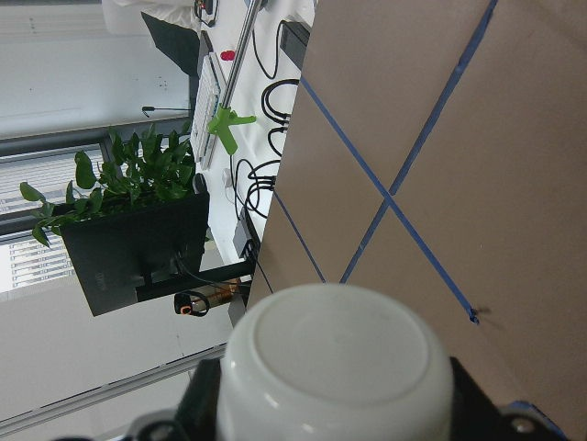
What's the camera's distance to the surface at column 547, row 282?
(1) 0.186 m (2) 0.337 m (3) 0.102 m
2
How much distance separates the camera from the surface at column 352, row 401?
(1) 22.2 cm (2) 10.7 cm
2
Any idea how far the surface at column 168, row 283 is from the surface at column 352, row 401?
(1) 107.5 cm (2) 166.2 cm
1
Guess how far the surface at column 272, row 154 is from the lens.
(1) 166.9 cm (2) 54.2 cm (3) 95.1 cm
3
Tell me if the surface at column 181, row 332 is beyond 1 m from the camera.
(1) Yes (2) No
1
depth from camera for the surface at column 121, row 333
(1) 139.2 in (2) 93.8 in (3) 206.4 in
2
